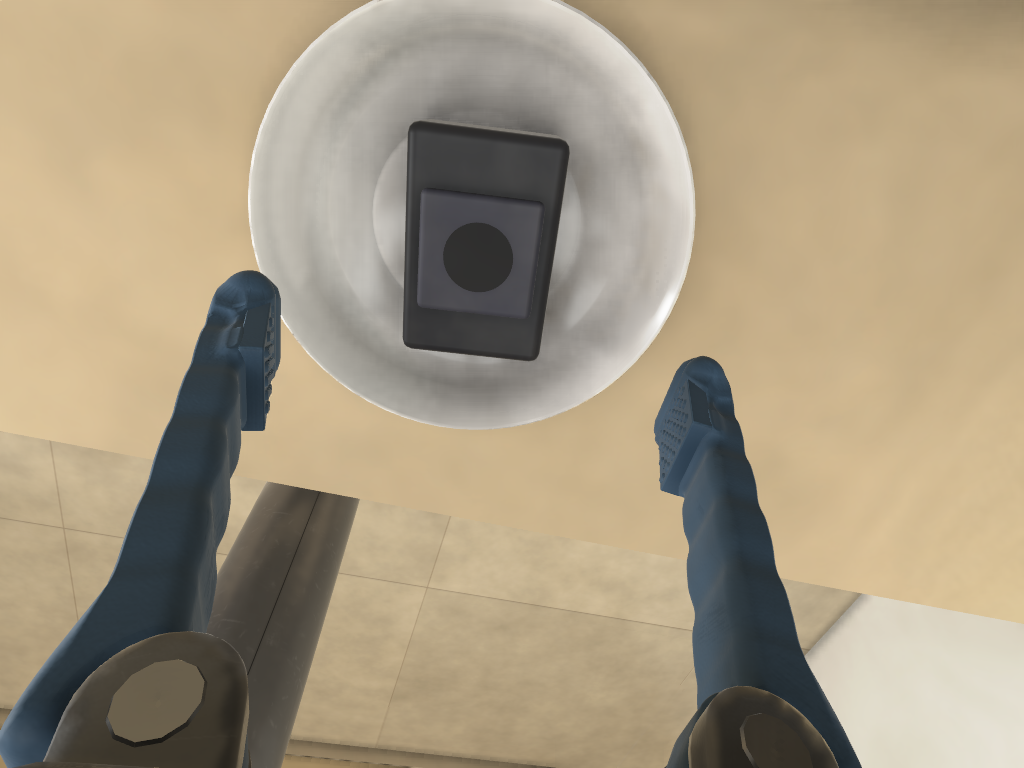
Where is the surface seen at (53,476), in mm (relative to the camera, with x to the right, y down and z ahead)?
(-1169, 236, 1376)

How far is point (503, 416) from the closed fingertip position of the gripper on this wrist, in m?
0.17

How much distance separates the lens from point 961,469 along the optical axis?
45.0 cm

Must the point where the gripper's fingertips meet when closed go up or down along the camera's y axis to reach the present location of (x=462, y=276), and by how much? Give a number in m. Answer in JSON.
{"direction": "up", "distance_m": 0.048}

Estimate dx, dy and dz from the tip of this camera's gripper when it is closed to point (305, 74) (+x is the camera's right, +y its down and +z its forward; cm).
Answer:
(-8.3, -13.1, 6.6)

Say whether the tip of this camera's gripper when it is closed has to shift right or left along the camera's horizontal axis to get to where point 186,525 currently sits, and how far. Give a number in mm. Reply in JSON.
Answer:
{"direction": "left", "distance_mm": 41}

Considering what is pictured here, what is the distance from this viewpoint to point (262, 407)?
138 millimetres

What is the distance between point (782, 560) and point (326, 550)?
56.9cm

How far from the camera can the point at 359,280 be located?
13.07 inches

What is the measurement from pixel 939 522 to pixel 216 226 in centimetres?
62.0

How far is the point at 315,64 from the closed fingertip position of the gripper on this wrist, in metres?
0.17

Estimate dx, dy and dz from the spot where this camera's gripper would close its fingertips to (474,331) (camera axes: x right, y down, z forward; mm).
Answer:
(-12, -21, 127)

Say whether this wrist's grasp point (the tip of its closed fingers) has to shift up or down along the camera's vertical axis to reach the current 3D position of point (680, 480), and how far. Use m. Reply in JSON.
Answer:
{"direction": "down", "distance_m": 0.036}

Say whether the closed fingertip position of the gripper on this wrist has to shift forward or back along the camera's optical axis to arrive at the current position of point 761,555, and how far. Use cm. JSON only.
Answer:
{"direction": "back", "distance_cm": 6.8}

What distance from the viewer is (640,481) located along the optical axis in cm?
44.3

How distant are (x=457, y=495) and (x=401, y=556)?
1233 millimetres

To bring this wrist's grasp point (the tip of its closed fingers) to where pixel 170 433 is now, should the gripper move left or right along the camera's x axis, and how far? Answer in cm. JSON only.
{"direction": "left", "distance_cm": 5.4}

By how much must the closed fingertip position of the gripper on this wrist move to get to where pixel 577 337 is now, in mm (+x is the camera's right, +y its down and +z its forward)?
(52, -22, 173)

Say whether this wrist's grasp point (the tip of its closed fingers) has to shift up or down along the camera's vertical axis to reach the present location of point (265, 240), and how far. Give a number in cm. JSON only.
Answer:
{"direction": "up", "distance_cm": 6.6}

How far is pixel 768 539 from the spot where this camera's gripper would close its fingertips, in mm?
99
